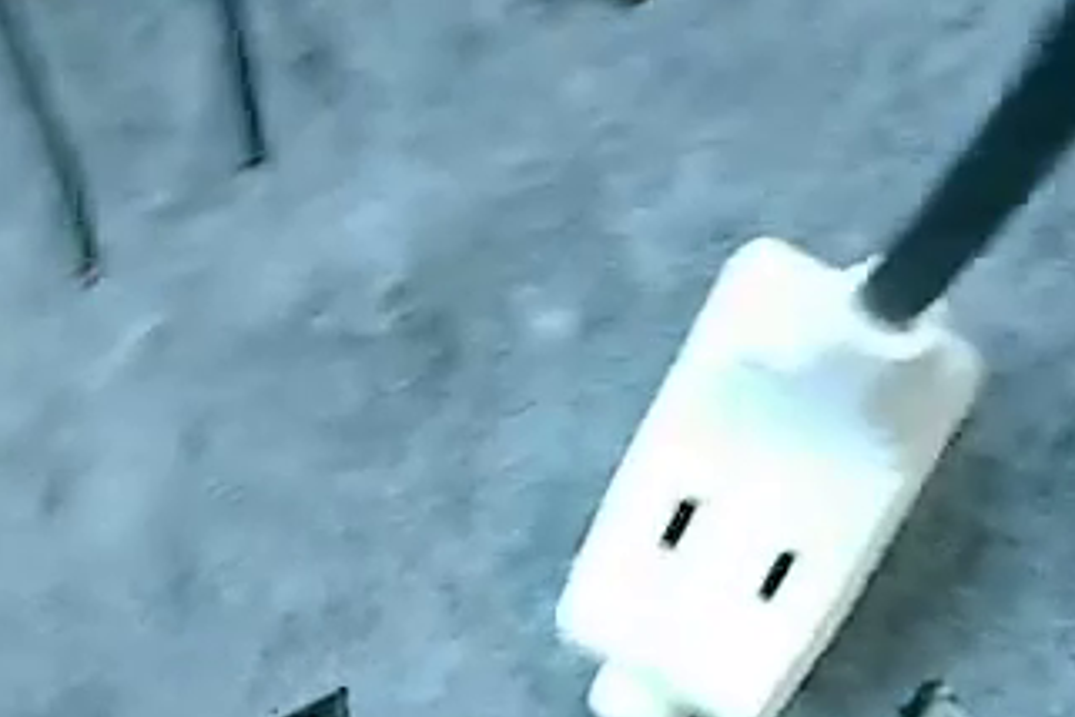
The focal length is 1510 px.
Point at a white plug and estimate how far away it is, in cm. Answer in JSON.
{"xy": [785, 450], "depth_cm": 15.8}
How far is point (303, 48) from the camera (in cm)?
18.4
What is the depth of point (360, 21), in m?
0.182
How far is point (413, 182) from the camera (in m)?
0.184
